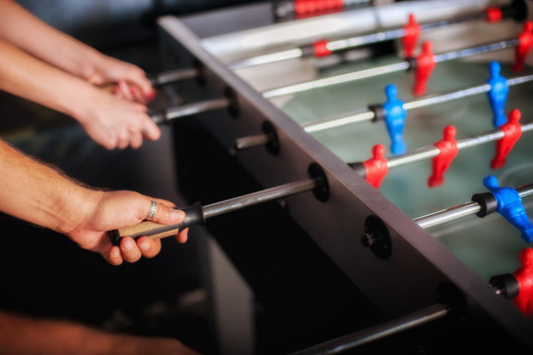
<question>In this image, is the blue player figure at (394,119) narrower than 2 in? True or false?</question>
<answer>True.</answer>
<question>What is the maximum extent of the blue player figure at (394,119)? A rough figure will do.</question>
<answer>Physically, the blue player figure at (394,119) is about 4 in in length.</answer>
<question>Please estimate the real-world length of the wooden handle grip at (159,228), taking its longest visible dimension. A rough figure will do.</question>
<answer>Taking its longest dimension, the wooden handle grip at (159,228) measures about 5 in.</answer>
